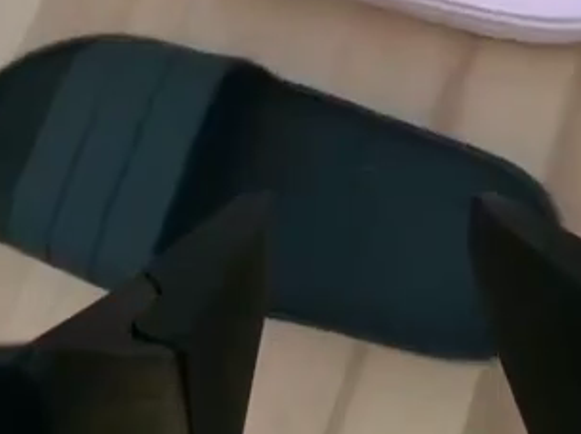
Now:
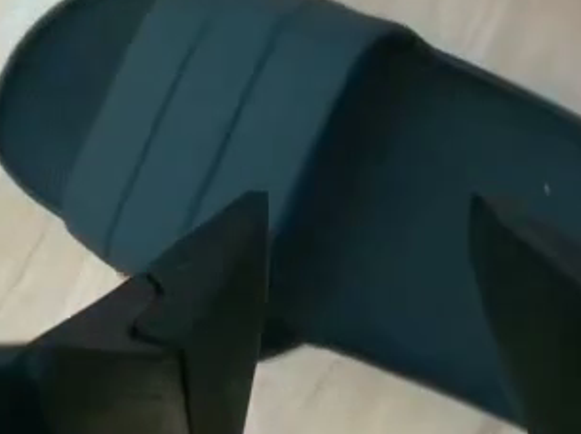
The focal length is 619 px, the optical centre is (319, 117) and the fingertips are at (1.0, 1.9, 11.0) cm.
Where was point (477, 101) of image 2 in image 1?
[314, 114]
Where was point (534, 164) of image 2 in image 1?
[359, 153]
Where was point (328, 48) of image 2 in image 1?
[201, 87]
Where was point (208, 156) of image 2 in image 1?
[118, 171]
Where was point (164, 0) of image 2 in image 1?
[77, 66]
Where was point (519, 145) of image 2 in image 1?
[346, 140]
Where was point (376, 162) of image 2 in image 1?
[246, 165]
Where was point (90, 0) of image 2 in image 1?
[18, 70]
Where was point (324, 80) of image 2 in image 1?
[199, 103]
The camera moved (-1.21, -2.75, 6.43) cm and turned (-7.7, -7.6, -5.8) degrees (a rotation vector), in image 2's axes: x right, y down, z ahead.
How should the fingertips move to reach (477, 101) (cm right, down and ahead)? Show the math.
Match in image 1: (314, 114)
Lens distortion: small
Corrected for the turn = (314, 114) rotated by (7.7, 7.6, 5.8) degrees = (401, 34)
Disparity in x = 401 - 477 = -76 px
Pixels from centre = 401 - 319 = 82 px
Depth = (focal length · move right - pixels from centre · move ahead) / disparity = (619 · (-1.21) - 82 · 6.43) / (-76) = (-748.99 - 527.26) / (-76) = -1276.25 / (-76) = 16.8 cm
Right of the camera = (x - centre x) · depth / focal length = (477 - 319) · 16.8 / 619 = 4.3 cm
Down from the camera = (y - centre y) · depth / focal length = (101 - 117) · 16.8 / 619 = -0.4 cm
Offset = (right, down, depth) - fingertips = (4.3, -0.4, 16.8) - (1.0, 1.9, 11.0) = (3.3, -2.3, 5.8) cm
Would closing now pinch that exact spot? no
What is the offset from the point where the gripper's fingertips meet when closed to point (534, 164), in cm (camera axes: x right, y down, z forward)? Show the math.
Match in image 1: (359, 153)
Lens distortion: small
Corrected for the turn = (359, 153) rotated by (7.7, 7.6, 5.8) degrees = (443, 78)
Disparity in x = 443 - 534 = -91 px
Pixels from centre = 443 - 319 = 124 px
Depth = (focal length · move right - pixels from centre · move ahead) / disparity = (619 · (-1.21) - 124 · 6.43) / (-91) = (-748.99 - 797.32) / (-91) = -1546.31 / (-91) = 17.0 cm
Right of the camera = (x - centre x) · depth / focal length = (534 - 319) · 17.0 / 619 = 5.9 cm
Down from the camera = (y - centre y) · depth / focal length = (164 - 117) · 17.0 / 619 = 1.3 cm
Offset = (right, down, depth) - fingertips = (5.9, 1.3, 17.0) - (1.0, 1.9, 11.0) = (4.9, -0.6, 6.0) cm
Would closing now pinch that exact spot? no
